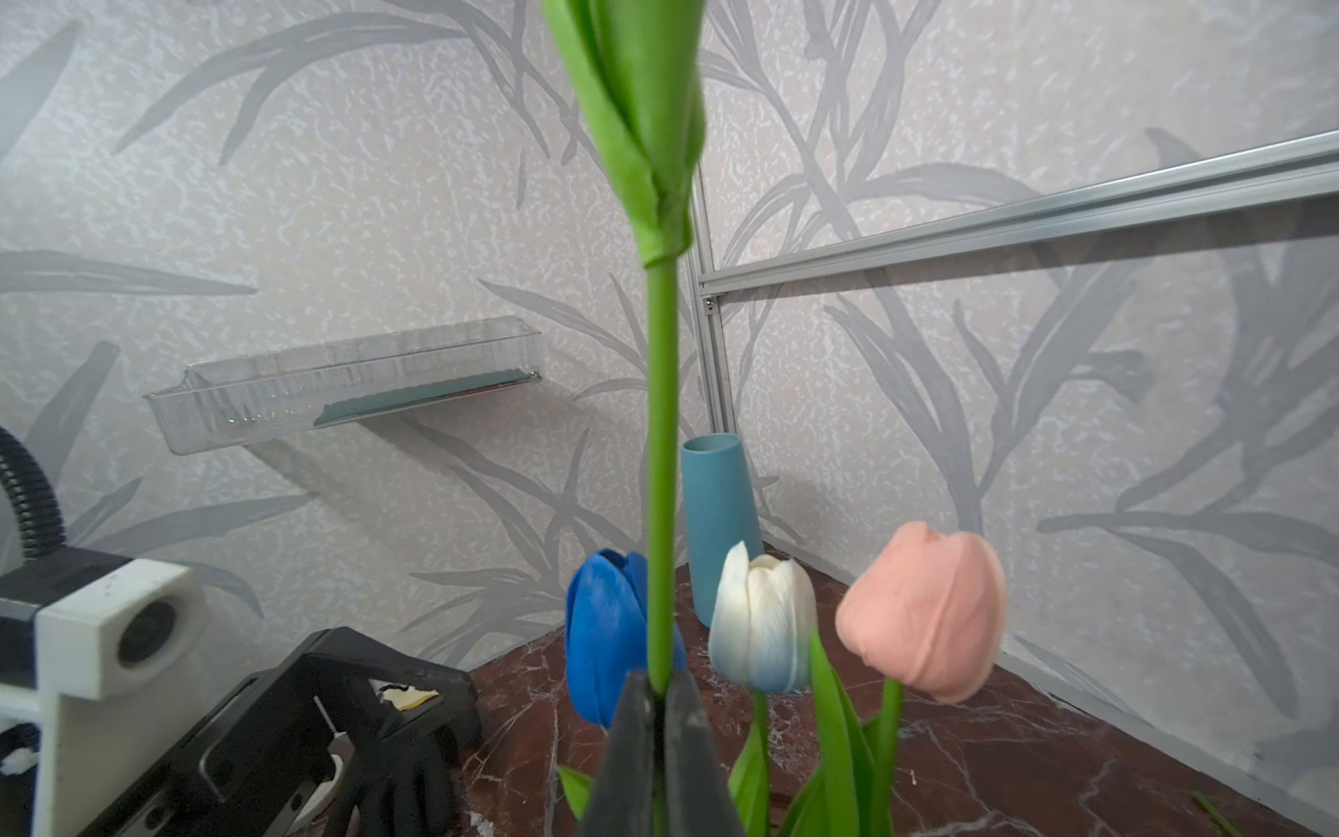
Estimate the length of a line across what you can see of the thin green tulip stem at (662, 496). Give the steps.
Actual span: about 7.0 cm
Edges: (662, 260), (663, 695)
Span in the image = sqrt((663 - 662)^2 + (695 - 260)^2) = 435 px
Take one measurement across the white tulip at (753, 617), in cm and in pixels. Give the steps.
Actual span: about 3.4 cm
Edges: (713, 612), (816, 626)
Span in the image = sqrt((816 - 713)^2 + (626 - 612)^2) = 104 px
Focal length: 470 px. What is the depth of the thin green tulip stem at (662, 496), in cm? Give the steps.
Distance = focal length * actual span / span in the image = 470 * 7.0 / 435 = 7.6 cm
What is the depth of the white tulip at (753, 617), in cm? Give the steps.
Distance = focal length * actual span / span in the image = 470 * 3.4 / 104 = 15.4 cm
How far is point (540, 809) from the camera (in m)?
0.410
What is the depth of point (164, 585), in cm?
15.7
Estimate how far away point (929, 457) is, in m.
0.518
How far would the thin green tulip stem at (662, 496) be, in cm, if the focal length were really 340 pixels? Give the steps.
Distance = focal length * actual span / span in the image = 340 * 7.0 / 435 = 5.5 cm
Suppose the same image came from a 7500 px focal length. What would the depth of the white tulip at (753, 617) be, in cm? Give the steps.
Distance = focal length * actual span / span in the image = 7500 * 3.4 / 104 = 245.2 cm
